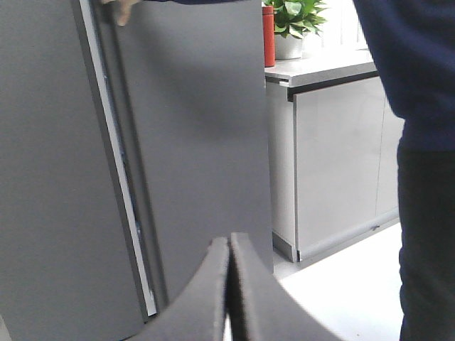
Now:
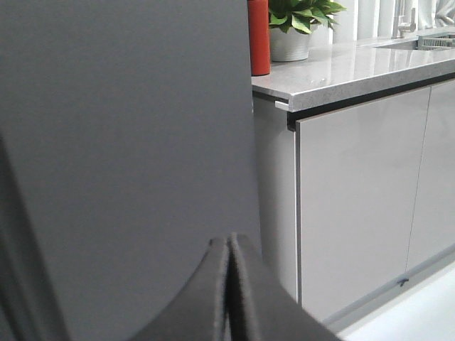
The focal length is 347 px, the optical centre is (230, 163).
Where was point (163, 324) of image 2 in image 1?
on the gripper
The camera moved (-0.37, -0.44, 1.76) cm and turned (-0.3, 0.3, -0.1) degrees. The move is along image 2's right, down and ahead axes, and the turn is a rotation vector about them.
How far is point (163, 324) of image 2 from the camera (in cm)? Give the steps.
In image 1: it moves with the camera, so can't triangulate
Depth by eye ≈ 6.8 cm
